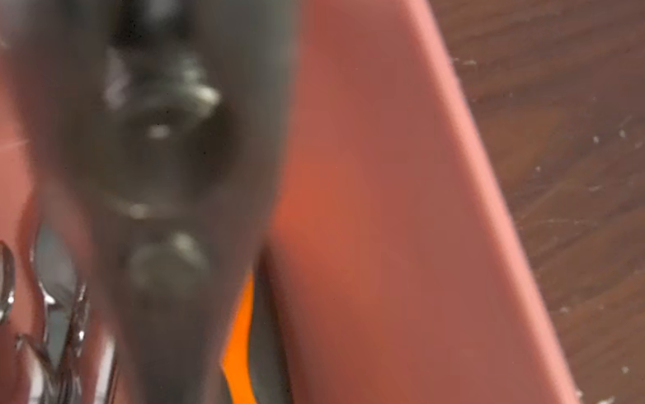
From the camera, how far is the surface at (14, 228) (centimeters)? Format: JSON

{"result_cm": 12.3}

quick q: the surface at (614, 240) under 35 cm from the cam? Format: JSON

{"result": true}

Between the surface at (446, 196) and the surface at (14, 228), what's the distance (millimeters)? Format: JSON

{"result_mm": 98}

